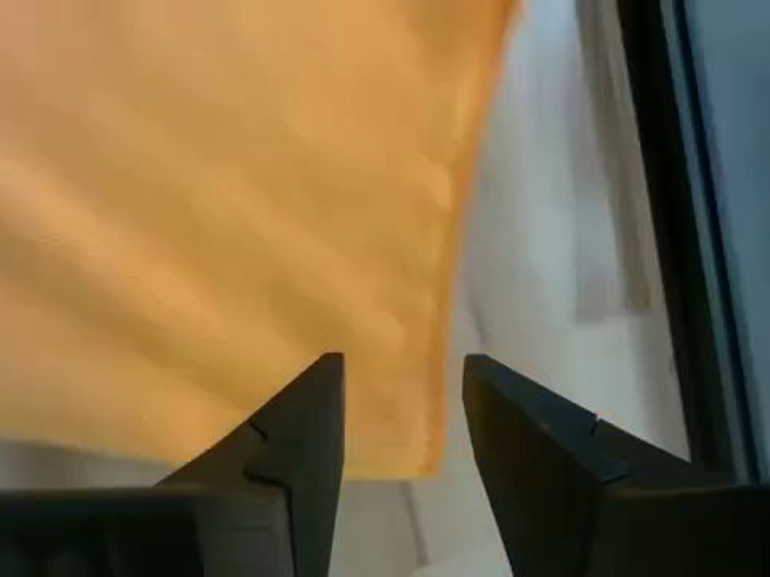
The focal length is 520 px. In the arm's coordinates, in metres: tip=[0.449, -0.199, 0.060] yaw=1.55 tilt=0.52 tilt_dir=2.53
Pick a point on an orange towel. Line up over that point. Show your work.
Orange towel: pixel (162, 170)
Spot straight below the gripper: (338, 359)
Error right in the image: about -0.056 m
Error up in the image: about 0.057 m
Image right, in the arm's axes = (cos(yaw), sin(yaw)) = (cos(1.55), sin(1.55)) = (0.021, 1.000)
Image up, in the arm's axes = (-sin(yaw), cos(yaw)) = (-1.000, 0.021)
Move = error right * image right + error up * image up = -0.056 * (0.021, 1.000) + 0.057 * (-1.000, 0.021) = (-0.058, -0.055) m
Target = tip + move = (0.449, -0.199) + (-0.058, -0.055) = (0.391, -0.254) m
Distance to move = sqrt((-0.058)^2 + (-0.055)^2) = 0.080 m
Already lined up (within 0.02 m)? 0.080 >= 0.02, so no
